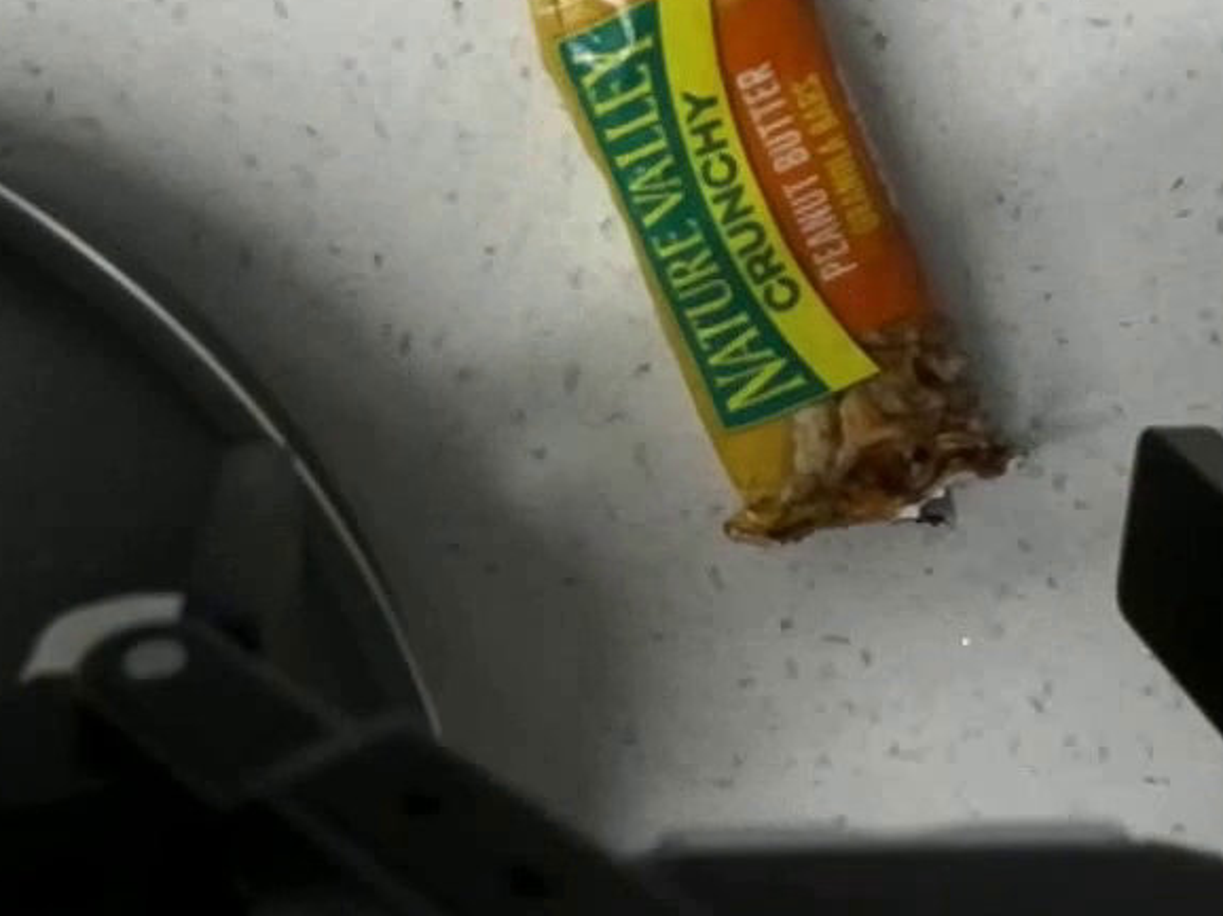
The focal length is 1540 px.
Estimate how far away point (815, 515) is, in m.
0.243
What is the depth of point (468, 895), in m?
0.082
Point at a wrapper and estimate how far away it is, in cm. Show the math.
Position in the image: (826, 369)
Edges: (626, 225), (858, 126)
Apparent size = √((858 - 626)² + (225 - 126)²) = 252 px
Physical size ≈ 3.7 cm
Distance = focal length × physical size / apparent size = 1540 × 3.7 / 252 = 22.6 cm
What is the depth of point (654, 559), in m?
0.269
